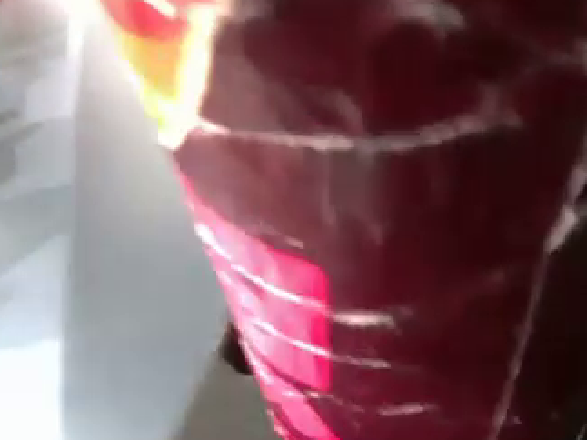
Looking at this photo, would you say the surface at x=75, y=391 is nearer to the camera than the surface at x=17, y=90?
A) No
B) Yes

B

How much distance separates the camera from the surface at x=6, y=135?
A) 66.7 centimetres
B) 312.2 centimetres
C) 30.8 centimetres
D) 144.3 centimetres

C

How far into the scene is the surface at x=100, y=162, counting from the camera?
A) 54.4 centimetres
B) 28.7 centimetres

B

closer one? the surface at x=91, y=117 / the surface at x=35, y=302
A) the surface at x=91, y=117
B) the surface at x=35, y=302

B

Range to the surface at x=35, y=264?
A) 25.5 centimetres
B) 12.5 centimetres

A

